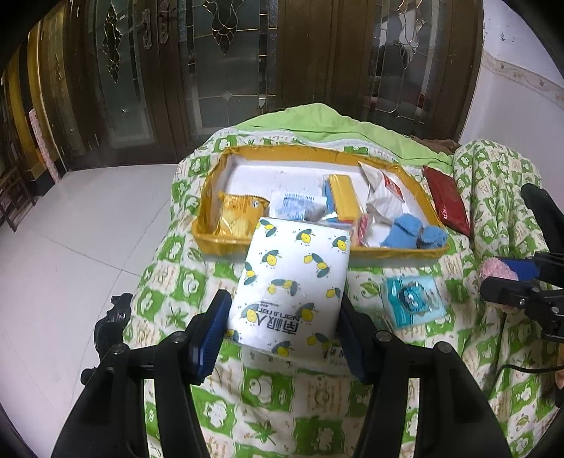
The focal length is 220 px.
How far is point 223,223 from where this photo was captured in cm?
22.5

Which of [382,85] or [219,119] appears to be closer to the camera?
[382,85]

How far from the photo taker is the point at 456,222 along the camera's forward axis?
282 mm

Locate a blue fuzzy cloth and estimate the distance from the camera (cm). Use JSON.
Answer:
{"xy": [409, 233], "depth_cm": 23.2}

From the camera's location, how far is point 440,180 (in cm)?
33.4

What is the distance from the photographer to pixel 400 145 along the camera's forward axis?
0.403 metres

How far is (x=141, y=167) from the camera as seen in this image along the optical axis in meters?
1.246

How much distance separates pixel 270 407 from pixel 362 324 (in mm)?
123

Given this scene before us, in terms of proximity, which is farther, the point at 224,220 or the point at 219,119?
the point at 219,119

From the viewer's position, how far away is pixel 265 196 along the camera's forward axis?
300 millimetres

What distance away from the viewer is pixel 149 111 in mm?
1003

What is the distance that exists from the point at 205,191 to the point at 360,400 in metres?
0.276

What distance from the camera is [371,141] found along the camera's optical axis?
1.173 feet

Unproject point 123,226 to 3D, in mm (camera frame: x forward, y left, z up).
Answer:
(877, 789, 52)

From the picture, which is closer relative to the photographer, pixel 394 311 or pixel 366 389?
pixel 366 389

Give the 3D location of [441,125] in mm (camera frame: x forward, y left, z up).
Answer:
(801, -857, 595)

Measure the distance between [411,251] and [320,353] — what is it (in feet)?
0.551

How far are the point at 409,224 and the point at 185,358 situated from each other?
26.2 centimetres

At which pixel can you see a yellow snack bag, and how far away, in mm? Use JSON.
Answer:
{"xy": [236, 214], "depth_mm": 232}

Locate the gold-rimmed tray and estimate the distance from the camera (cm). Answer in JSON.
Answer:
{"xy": [215, 242], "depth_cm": 19.4}

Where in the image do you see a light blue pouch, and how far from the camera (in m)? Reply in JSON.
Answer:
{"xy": [412, 303], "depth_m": 0.188}
